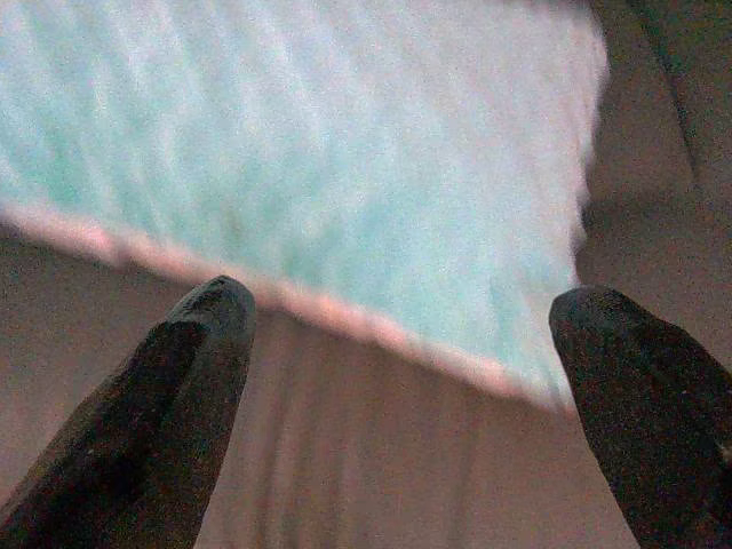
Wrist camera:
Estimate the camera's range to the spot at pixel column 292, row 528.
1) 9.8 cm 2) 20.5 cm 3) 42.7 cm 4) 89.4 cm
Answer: 2) 20.5 cm
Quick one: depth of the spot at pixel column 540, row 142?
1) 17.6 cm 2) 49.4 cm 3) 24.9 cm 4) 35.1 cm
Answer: 1) 17.6 cm
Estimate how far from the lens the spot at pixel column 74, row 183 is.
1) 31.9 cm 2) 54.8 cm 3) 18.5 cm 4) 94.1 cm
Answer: 3) 18.5 cm
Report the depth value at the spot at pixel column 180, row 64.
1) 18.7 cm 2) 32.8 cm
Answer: 1) 18.7 cm
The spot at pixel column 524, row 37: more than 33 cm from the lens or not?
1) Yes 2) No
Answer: 2) No
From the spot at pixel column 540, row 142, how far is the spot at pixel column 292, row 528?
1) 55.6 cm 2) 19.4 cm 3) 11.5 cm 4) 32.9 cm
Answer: 2) 19.4 cm
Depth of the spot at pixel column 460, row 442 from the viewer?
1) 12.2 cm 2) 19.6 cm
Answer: 2) 19.6 cm
